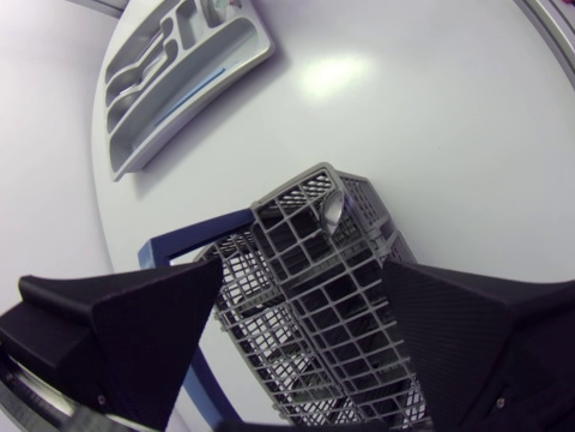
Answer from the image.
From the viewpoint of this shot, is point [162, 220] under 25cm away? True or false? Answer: False.
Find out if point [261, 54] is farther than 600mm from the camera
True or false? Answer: False.
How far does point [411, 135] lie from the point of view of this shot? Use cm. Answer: Somewhere near 23.9cm.
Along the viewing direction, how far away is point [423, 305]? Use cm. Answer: About 7.4cm from the camera.
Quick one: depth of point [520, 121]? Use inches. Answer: I'd estimate 7.1in.
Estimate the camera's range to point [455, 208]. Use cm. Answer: The camera is 22.5cm from point [455, 208].
